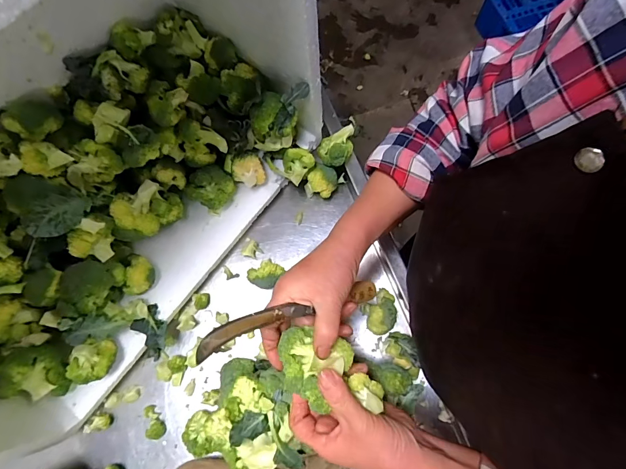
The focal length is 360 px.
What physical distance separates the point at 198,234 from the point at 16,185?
0.692 feet

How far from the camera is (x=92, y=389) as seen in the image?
1.530 ft

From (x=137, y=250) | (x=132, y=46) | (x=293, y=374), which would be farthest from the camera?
(x=137, y=250)

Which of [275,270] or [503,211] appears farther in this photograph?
[275,270]

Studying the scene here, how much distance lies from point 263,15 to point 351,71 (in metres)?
1.36

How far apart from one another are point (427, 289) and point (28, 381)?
0.46 m

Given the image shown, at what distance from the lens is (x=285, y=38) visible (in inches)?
15.51

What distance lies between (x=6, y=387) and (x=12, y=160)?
9.86 inches

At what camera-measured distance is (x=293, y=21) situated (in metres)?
0.37

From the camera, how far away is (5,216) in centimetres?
42.1

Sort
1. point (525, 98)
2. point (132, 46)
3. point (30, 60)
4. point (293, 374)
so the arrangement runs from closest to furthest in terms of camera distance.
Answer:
point (525, 98) < point (293, 374) < point (30, 60) < point (132, 46)

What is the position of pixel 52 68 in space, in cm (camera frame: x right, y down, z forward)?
(-29.8, -19.0, 41.3)

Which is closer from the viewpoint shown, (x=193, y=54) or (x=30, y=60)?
(x=30, y=60)

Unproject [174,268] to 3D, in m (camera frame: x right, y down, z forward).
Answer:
(-0.197, 0.048, 0.512)

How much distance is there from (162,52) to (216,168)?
0.16 m

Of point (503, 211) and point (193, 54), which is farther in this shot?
point (193, 54)

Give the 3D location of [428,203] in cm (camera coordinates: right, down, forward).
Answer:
(10.4, -2.8, 32.3)

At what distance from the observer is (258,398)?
405 mm

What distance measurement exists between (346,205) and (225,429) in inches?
13.56

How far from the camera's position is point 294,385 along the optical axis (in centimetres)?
30.7

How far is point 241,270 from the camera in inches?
21.29

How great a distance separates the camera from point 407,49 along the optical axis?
1.68 meters

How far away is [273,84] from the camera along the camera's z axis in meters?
0.49
